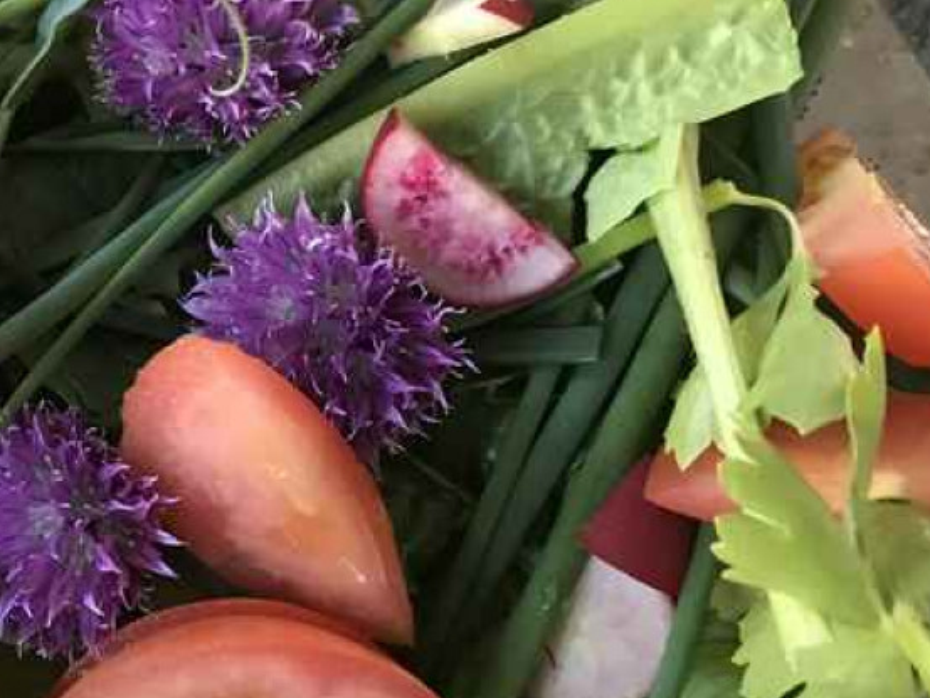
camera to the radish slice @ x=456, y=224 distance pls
~36.5 centimetres.
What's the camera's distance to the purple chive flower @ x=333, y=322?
~35.3 centimetres.
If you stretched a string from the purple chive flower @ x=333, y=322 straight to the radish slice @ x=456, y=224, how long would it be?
~2.6 centimetres.
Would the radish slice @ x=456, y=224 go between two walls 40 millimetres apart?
Yes.
